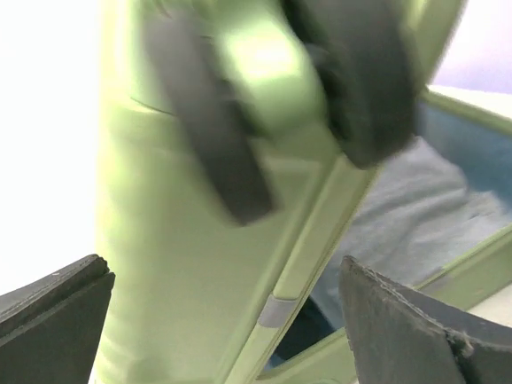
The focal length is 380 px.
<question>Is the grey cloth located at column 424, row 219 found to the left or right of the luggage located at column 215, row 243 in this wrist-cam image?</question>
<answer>right</answer>
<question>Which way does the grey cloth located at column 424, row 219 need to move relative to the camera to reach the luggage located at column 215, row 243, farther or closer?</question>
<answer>closer</answer>
